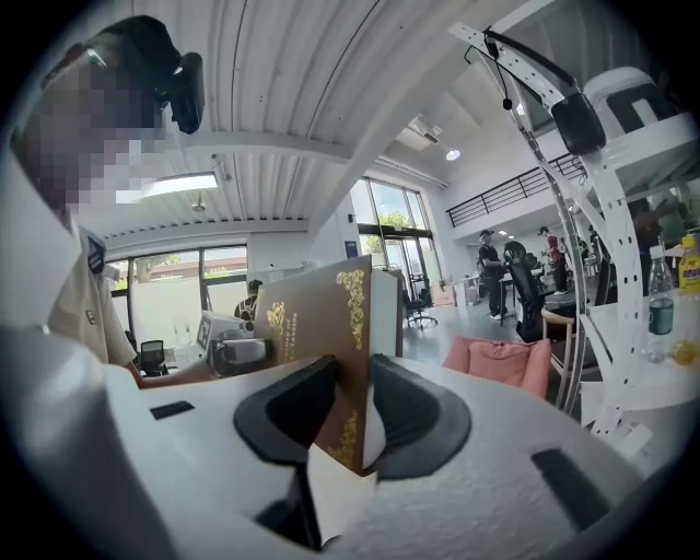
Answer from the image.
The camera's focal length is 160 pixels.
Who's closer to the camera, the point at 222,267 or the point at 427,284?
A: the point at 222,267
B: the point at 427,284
A: the point at 222,267
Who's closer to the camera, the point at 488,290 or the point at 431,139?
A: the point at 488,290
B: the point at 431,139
A: the point at 488,290
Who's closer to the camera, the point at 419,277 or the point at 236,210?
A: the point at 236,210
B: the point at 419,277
A: the point at 236,210
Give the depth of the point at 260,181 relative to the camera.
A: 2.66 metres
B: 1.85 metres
B: 1.85 metres
